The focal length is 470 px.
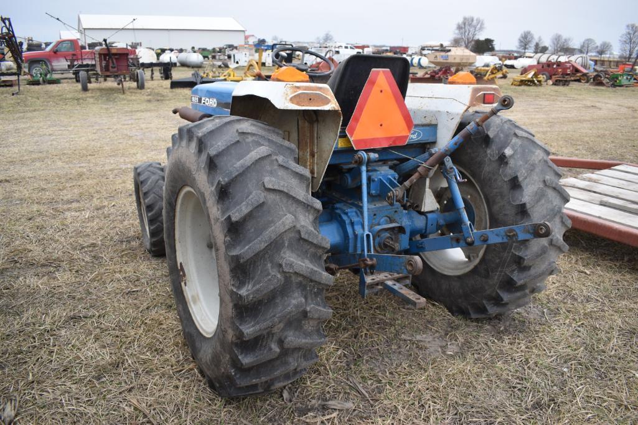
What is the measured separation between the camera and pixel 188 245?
2.53m

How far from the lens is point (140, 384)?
2.29m

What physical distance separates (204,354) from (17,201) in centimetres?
386

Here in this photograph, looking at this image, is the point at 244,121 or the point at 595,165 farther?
the point at 595,165

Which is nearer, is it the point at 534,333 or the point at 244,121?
the point at 244,121

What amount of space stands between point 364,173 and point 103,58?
1581 centimetres

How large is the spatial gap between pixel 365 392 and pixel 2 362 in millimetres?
1888

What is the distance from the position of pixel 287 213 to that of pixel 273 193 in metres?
0.10

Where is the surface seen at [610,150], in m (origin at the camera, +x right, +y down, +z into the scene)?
(5.03, -1.07, 8.02)

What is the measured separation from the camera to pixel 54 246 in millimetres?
3805

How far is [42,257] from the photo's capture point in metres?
3.62

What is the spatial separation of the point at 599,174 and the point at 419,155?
325cm

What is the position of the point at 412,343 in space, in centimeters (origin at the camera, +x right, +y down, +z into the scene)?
(53, 74, 264)

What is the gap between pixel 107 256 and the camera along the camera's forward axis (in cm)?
369

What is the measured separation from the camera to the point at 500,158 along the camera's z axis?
2449 mm

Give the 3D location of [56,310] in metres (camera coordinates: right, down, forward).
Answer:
(-1.64, 0.61, 2.91)

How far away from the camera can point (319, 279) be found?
182 centimetres

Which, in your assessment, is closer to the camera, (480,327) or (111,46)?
(480,327)

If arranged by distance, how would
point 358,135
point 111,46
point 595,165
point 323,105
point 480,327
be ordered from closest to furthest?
point 323,105 < point 358,135 < point 480,327 < point 595,165 < point 111,46

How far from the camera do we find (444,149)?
7.43 feet

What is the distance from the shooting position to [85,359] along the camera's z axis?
2.46 m

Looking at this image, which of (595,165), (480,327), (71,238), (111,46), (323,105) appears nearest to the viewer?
(323,105)

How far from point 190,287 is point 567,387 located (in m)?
2.00
